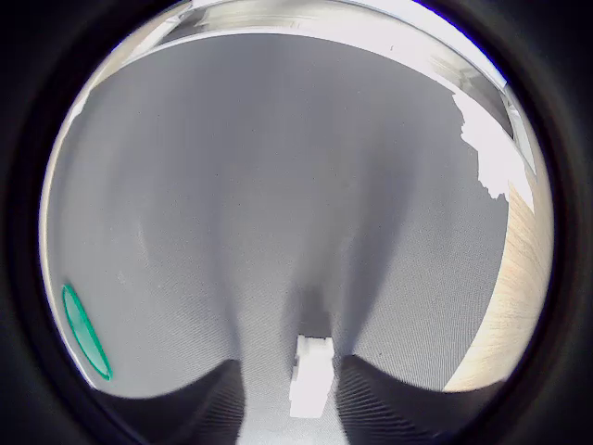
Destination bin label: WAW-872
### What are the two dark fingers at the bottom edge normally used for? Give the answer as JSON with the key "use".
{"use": "gripping and holding objects"}

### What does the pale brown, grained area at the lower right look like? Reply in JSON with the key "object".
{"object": "wooden surface"}

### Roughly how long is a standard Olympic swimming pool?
A standard Olympic swimming pool is 50 metres long.

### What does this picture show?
A round, wide-angle view looks down on a dark grey surface, with a small white piece between two blurry dark gripper fingers and a green oval object at the left.

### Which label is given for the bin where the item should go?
The item should go to the bin labelled WAW-872.

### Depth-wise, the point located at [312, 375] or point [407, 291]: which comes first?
The point located at [312, 375].

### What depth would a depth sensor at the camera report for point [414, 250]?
8.0 cm.

